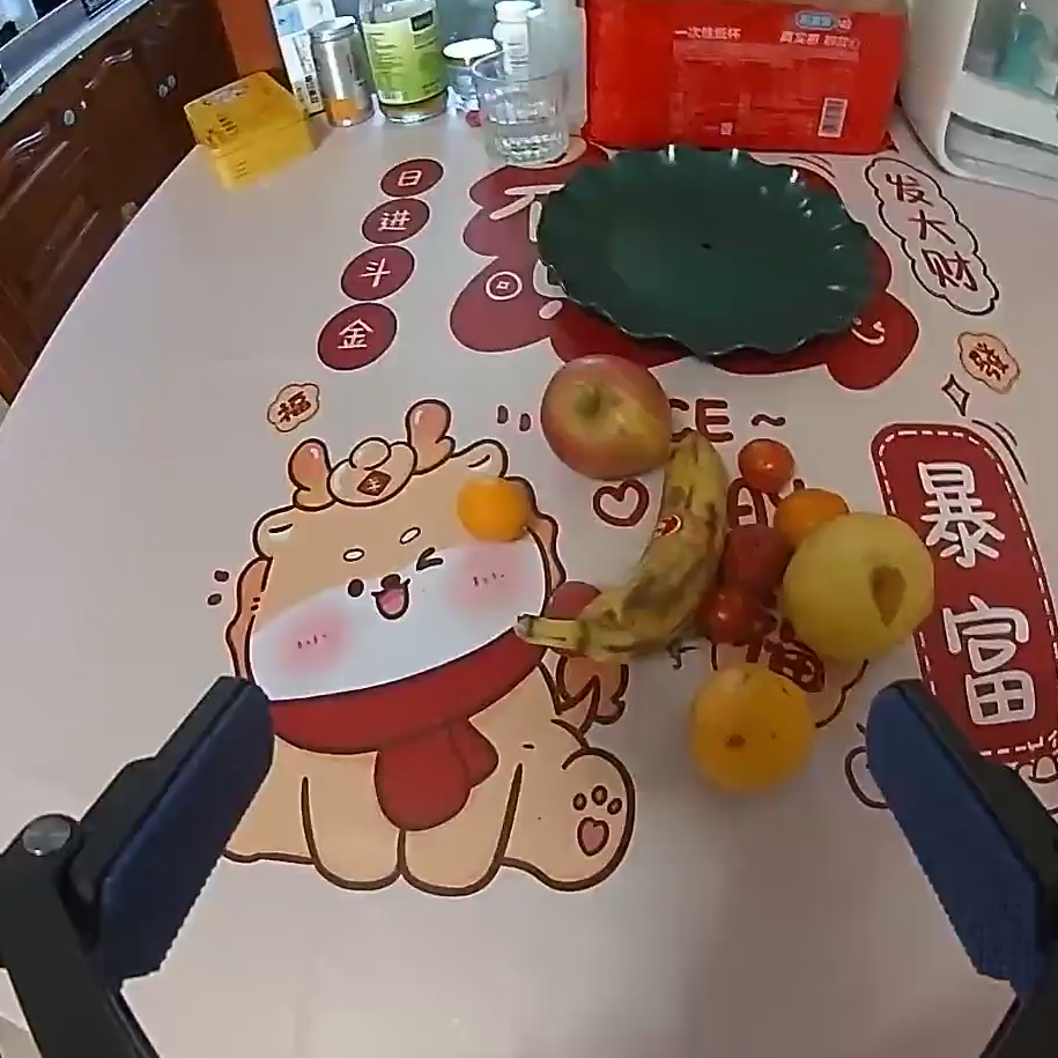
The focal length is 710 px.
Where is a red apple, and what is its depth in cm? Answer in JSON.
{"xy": [604, 415], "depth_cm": 34.5}
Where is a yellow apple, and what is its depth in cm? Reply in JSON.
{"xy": [858, 586], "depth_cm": 28.0}
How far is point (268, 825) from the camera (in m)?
0.284
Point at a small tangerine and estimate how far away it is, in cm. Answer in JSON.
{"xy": [494, 508], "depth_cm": 34.8}
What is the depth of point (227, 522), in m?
0.378
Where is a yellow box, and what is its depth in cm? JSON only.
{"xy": [249, 130], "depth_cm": 56.8}
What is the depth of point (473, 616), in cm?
34.2
